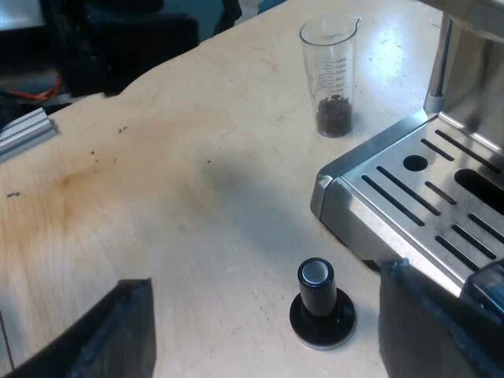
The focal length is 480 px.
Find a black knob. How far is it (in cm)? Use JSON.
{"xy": [320, 304], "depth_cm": 34.0}
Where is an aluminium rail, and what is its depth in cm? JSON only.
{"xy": [27, 130], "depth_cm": 59.7}
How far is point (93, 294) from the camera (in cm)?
43.5
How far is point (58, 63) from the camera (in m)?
0.282
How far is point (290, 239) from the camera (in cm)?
43.6
